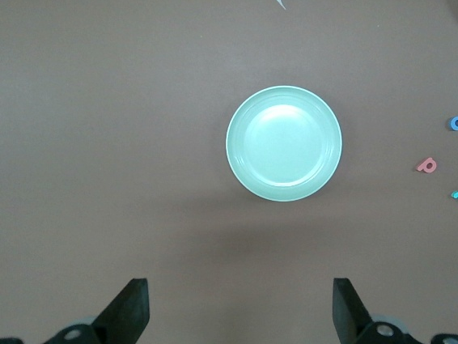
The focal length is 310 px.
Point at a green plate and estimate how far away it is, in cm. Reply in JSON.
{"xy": [283, 134], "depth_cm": 55.0}
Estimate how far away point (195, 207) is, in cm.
57.3
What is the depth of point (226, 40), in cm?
53.3
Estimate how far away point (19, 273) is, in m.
0.587
